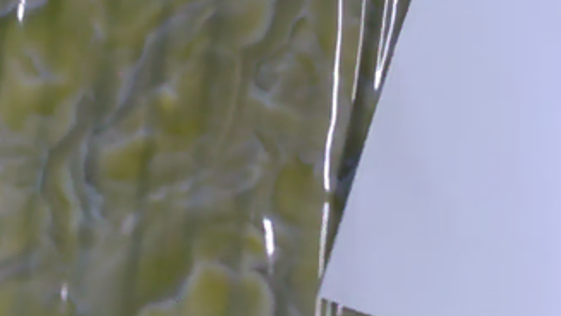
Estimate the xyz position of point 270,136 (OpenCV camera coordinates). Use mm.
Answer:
(-8, -17, 604)

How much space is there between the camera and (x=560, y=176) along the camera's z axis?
625 mm

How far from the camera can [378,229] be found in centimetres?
61.7

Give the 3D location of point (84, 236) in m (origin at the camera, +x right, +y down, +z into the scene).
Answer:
(-0.152, 0.060, 0.601)

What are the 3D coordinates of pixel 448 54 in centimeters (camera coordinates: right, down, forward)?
(13.2, -8.2, 61.0)

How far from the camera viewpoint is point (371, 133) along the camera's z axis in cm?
61.0

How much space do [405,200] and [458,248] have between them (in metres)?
0.058

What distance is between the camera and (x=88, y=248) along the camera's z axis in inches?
23.71

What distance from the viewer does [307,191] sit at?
2.000 feet

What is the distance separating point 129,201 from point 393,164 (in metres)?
0.209

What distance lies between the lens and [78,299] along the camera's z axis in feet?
1.984

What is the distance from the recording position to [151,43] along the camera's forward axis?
0.594 metres

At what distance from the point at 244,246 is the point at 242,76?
13.3 centimetres

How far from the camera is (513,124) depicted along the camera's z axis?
619 millimetres

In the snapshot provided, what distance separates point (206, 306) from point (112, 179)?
124 mm

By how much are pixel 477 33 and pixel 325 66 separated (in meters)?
0.124

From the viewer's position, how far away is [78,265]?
603 mm

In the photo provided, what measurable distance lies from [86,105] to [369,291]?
0.871 ft
